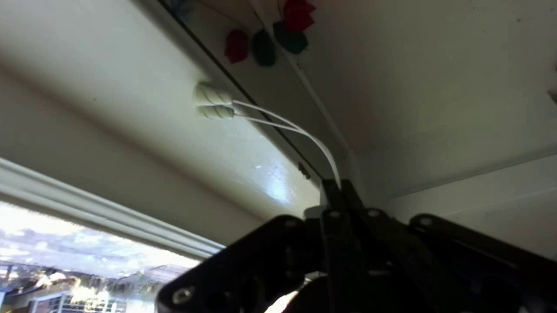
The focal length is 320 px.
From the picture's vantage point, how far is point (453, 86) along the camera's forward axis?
61.5 centimetres

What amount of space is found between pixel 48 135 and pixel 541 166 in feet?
2.50

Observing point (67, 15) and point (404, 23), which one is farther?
point (404, 23)

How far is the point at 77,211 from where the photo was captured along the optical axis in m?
0.19

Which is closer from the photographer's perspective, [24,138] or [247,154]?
[24,138]

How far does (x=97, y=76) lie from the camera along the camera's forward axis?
0.572 feet

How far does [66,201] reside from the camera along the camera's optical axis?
185 mm

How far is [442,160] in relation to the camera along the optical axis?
2.293 feet

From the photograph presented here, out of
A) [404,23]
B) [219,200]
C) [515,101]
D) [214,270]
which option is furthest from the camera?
[515,101]

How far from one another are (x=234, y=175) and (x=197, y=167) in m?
0.03

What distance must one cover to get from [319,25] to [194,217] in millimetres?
354

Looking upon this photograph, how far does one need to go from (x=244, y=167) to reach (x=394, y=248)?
18.1cm

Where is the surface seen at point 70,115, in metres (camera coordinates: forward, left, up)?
(0.192, 0.126, 0.026)

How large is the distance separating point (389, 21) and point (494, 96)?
1.050ft

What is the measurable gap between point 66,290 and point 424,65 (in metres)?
6.93

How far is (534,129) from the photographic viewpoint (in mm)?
648

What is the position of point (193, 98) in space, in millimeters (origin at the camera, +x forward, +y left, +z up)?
(194, 53, 36)

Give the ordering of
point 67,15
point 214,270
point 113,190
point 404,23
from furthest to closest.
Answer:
point 404,23, point 113,190, point 67,15, point 214,270

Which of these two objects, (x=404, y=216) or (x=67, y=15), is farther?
(x=404, y=216)

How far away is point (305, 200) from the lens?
12.95 inches

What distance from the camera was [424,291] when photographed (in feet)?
0.26

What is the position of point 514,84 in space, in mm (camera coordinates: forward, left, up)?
(617, -450, 143)

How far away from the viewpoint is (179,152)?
0.791 feet
